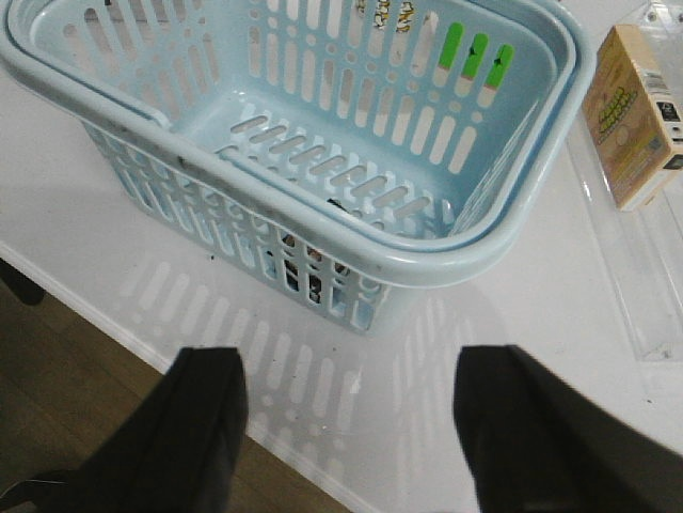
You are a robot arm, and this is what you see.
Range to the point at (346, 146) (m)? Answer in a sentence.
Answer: That's 0.493 m.
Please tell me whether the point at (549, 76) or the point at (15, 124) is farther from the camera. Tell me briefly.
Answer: The point at (15, 124), I'd say.
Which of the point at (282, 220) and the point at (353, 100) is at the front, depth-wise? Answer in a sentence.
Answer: The point at (282, 220) is closest.
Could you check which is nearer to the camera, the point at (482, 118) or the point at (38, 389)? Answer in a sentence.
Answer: The closer one is the point at (482, 118).
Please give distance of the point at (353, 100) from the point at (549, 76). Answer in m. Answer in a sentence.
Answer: They're about 0.175 m apart.
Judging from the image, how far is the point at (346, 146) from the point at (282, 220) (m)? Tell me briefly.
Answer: Just about 0.260 m.
